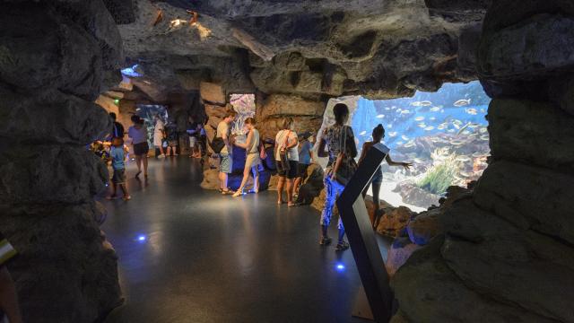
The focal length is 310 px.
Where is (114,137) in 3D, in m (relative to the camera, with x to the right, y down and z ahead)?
(-3.99, -0.55, 7.07)

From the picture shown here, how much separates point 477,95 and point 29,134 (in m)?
54.6

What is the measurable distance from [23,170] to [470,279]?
3.18 meters

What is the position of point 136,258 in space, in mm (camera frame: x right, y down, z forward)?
(-2094, 1356, 4270)

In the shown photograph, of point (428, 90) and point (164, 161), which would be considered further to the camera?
point (164, 161)

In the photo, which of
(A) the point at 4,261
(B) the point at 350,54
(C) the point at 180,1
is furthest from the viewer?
(B) the point at 350,54

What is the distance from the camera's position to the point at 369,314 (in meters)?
3.02

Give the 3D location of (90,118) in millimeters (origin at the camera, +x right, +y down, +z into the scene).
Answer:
(-1877, -406, 2920)

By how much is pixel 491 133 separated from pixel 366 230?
5.32ft

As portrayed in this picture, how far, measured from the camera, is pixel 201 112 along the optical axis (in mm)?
18750

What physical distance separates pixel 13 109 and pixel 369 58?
6.25m

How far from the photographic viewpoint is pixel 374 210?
19.3ft

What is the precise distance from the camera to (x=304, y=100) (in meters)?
9.52

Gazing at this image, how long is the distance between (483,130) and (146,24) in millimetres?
41538

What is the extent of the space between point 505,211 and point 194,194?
24.9ft

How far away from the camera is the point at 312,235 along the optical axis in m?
5.30

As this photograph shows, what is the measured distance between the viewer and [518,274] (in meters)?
1.38

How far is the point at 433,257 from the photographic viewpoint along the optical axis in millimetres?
1724

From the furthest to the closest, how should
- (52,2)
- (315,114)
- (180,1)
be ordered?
(315,114), (180,1), (52,2)

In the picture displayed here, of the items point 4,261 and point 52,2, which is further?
point 52,2

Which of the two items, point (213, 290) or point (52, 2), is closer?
point (52, 2)

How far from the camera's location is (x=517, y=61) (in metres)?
1.43

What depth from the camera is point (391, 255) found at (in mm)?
3488
